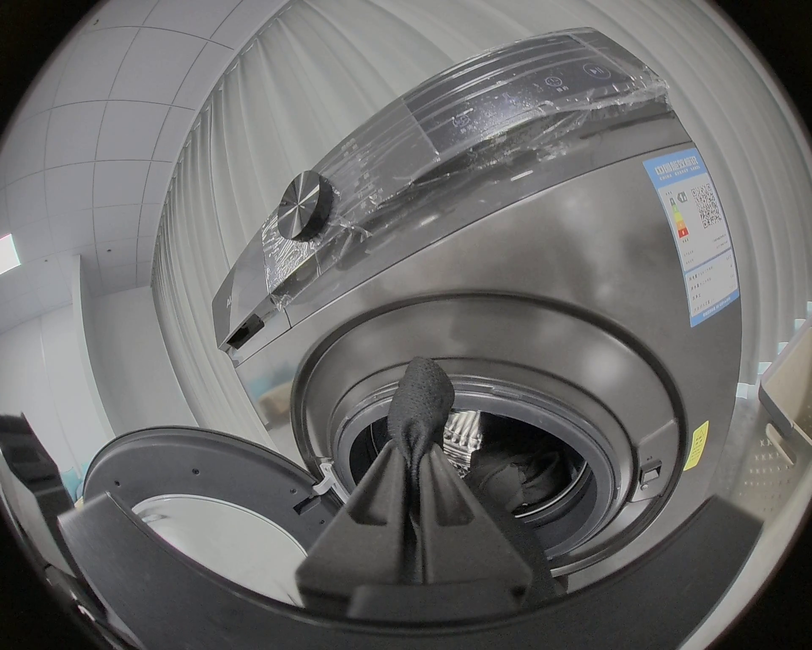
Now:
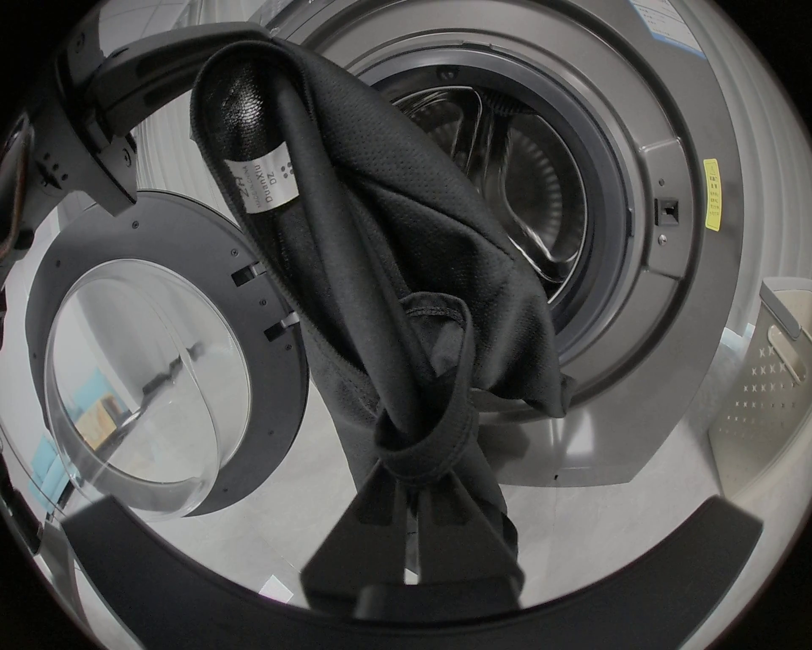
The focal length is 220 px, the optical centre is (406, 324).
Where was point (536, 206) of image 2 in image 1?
hidden
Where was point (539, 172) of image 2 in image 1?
hidden
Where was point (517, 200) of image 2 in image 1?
hidden
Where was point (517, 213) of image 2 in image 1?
hidden
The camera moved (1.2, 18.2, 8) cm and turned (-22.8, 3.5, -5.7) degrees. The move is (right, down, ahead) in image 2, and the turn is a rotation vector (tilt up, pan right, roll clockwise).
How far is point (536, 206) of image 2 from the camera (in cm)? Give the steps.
Same point in image 1: hidden, so can't triangulate
Estimated depth ~ 35.6 cm
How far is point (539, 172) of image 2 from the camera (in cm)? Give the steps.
Same point in image 1: hidden, so can't triangulate
Estimated depth ~ 32.4 cm
